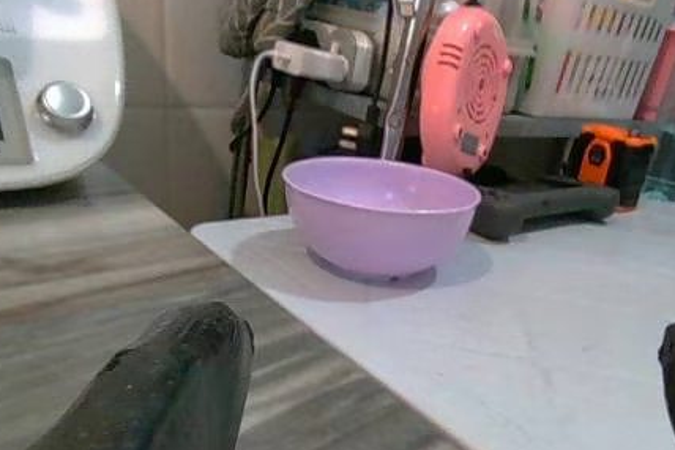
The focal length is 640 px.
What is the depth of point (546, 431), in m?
0.323
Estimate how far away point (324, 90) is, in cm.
69.4
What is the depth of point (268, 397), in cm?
31.2
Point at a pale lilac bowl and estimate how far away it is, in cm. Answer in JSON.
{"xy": [382, 218], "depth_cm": 41.5}
